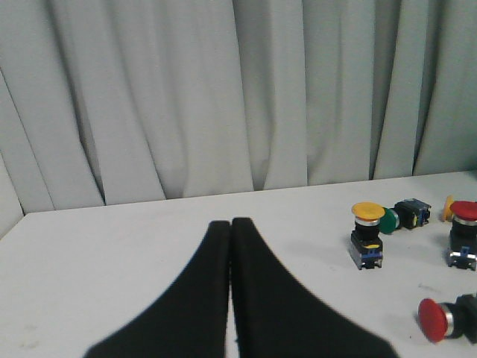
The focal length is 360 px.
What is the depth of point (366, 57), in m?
0.613
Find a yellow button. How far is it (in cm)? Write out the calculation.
Position in the image: (365, 210)
Edges: (352, 211), (384, 211)
Size in the image = 384 - 352 = 32 px
Real size ≈ 3.7 cm
Distance = focal length · real size / size in the image = 360 · 3.7 / 32 = 41.6 cm
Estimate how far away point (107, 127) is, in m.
0.621
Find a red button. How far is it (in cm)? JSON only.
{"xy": [433, 320], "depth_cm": 35.8}
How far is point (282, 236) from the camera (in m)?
0.563
